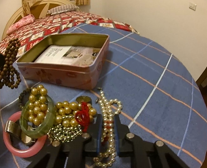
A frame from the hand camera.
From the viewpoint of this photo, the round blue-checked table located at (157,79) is 18.8 centimeters away.
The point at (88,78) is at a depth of 14.5 centimeters.
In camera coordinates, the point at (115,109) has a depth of 14.1 centimeters.
